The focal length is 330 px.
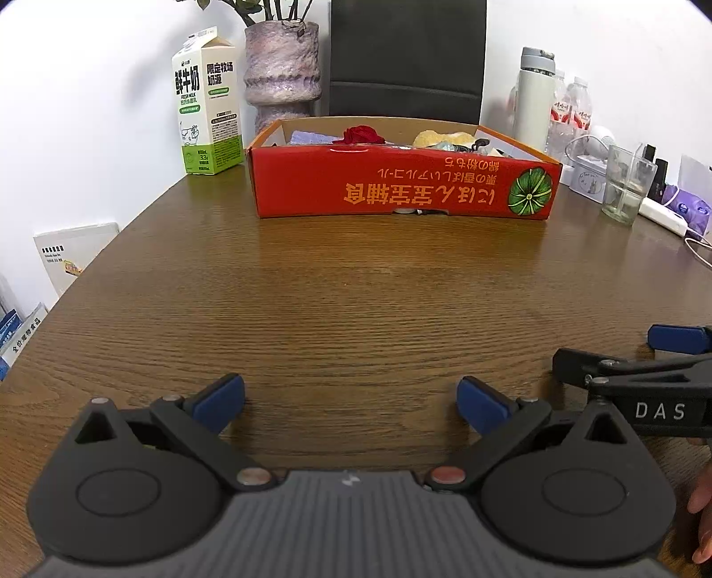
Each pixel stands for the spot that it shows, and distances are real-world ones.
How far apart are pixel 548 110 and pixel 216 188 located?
0.536 meters

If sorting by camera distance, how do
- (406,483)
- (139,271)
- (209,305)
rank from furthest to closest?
1. (139,271)
2. (209,305)
3. (406,483)

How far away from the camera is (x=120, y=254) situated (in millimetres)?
265

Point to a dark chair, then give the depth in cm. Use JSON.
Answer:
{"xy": [407, 58], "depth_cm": 42.0}

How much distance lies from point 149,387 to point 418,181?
0.897 feet

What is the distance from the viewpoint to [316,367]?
0.556ft

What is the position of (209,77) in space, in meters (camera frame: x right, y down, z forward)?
(-0.198, -0.306, 0.356)

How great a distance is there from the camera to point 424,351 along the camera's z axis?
179mm

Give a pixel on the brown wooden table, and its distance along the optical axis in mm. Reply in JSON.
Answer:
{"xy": [356, 303], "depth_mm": 211}

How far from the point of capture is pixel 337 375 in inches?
6.52

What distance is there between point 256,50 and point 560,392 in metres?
0.570

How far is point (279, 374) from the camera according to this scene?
16.5cm

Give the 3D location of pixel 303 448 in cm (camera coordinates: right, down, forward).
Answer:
(-2.1, 6.5, 13.2)

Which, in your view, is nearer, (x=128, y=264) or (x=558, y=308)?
(x=558, y=308)

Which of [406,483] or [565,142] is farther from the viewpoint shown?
[565,142]

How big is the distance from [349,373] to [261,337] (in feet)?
0.185

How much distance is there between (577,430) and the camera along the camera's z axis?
67 millimetres

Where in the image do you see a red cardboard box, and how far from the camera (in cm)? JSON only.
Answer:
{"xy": [401, 187], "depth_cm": 29.9}

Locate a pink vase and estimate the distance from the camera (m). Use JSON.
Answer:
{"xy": [283, 67], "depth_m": 0.414}

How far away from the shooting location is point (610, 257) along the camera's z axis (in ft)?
0.918

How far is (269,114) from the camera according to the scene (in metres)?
0.475

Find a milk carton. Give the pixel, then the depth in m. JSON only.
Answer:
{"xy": [207, 102], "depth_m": 0.374}
